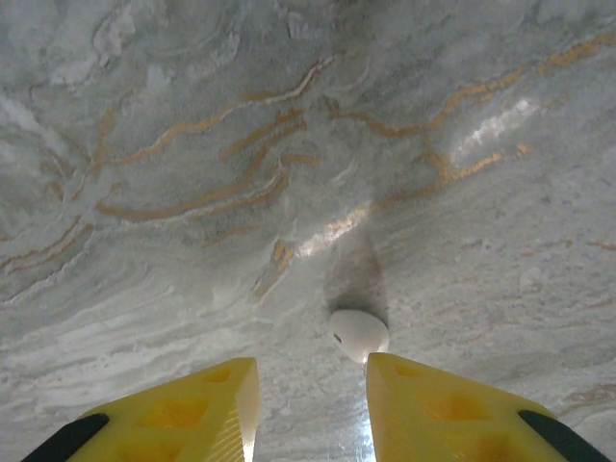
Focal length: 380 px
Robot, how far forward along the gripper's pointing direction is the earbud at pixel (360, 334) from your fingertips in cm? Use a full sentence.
Moving straight along its axis, the tool tip reaches the level of the earbud at pixel (360, 334) after 1.8 cm.
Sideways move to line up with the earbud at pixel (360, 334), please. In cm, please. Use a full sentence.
To line the gripper up with the earbud at pixel (360, 334), it needs to move 1.4 cm to the right.
